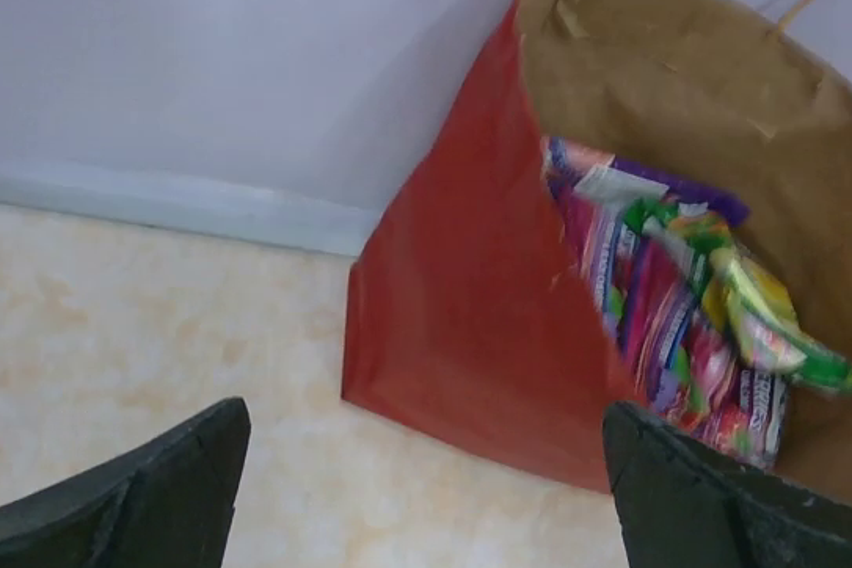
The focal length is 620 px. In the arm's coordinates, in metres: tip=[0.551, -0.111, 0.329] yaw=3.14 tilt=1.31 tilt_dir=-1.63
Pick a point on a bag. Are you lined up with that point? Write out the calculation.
Bag: pixel (474, 341)
Spot straight below the gripper: (341, 546)
Gap right in the picture ≈ 0.050 m
Gap up in the picture ≈ 0.081 m
Picture right, in the arm's axes = (cos(yaw), sin(yaw)) = (cos(3.14), sin(3.14)) = (-1.000, 0.002)
Picture up, in the arm's axes = (-sin(yaw), cos(yaw)) = (-0.002, -1.000)
Move = gap right · picture right + gap up · picture up = 0.050 · (-1.000, 0.002) + 0.081 · (-0.002, -1.000) = (-0.050, -0.081) m
Goal = tip + move = (0.551, -0.111) + (-0.050, -0.081) = (0.501, -0.192) m
Length of the move = √((-0.050)² + (-0.081)²) = 0.095 m
Lined up (within 0.02 m)? 0.095 ≥ 0.02, so no
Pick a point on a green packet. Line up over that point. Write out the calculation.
Green packet: pixel (744, 298)
Spot straight below the gripper: (341, 546)
Gap right in the picture ≈ 0.203 m
Gap up in the picture ≈ 0.116 m
Picture right, in the arm's axes = (cos(yaw), sin(yaw)) = (cos(3.14), sin(3.14)) = (-1.000, 0.002)
Picture up, in the arm's axes = (-sin(yaw), cos(yaw)) = (-0.002, -1.000)
Move = gap right · picture right + gap up · picture up = 0.203 · (-1.000, 0.002) + 0.116 · (-0.002, -1.000) = (-0.203, -0.116) m
Goal = tip + move = (0.551, -0.111) + (-0.203, -0.116) = (0.348, -0.227) m
Length of the move = √((-0.203)² + (-0.116)²) = 0.234 m
Lined up before moving (within 0.02 m)? 0.234 ≥ 0.02, so no
